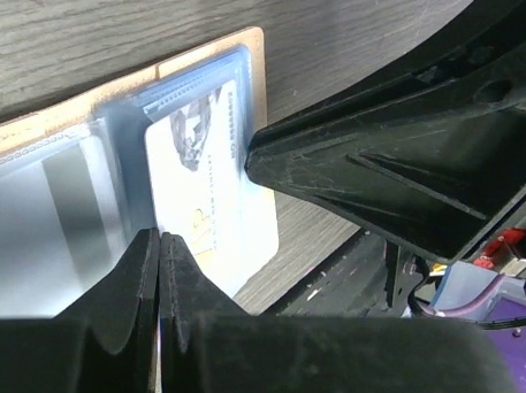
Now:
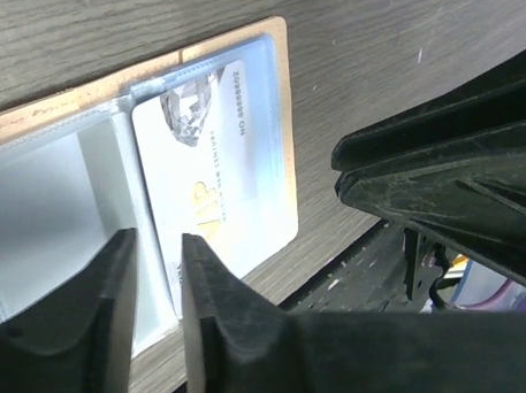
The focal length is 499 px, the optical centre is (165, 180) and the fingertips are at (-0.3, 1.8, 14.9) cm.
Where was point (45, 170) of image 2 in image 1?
[3, 200]
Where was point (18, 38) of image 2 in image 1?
out of view
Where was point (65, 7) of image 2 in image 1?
[17, 5]
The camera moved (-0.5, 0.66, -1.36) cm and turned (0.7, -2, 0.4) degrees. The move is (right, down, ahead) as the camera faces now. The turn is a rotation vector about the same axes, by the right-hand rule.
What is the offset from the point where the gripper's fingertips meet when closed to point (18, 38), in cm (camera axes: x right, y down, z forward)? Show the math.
In image 1: out of view, so can't triangulate
Estimated depth ~ 13.3 cm
Right of the camera = (x - centre x) * depth / focal length = (18 - 165) * 13.3 / 499 = -3.9 cm
Down from the camera = (y - centre y) * depth / focal length = (38 - 180) * 13.3 / 499 = -3.8 cm
From the fingertips = (right, down, depth) - fingertips = (-3.9, -3.8, 13.3) - (-0.3, 1.8, 14.9) = (-3.6, -5.6, -1.6) cm
Between the fingers? no
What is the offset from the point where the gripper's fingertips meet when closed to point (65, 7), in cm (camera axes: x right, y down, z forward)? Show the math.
In image 1: (17, 5)
Lens distortion: small
Corrected for the turn = (17, 5) rotated by (-0.7, 2, -0.4) degrees = (35, 14)
Parallax in x = 35 - 65 = -30 px
Pixels from centre = 35 - 165 = -130 px
Depth = (focal length * move right - pixels from centre * move ahead) / parallax = (499 * (-0.5) - (-130) * (-1.36)) / (-30) = (-249.5 - 176.8) / (-30) = -426.3 / (-30) = 14.2 cm
Right of the camera = (x - centre x) * depth / focal length = (65 - 165) * 14.2 / 499 = -2.8 cm
Down from the camera = (y - centre y) * depth / focal length = (7 - 180) * 14.2 / 499 = -4.9 cm
From the fingertips = (right, down, depth) - fingertips = (-2.8, -4.9, 14.2) - (-0.3, 1.8, 14.9) = (-2.5, -6.7, -0.7) cm
Between the fingers? no
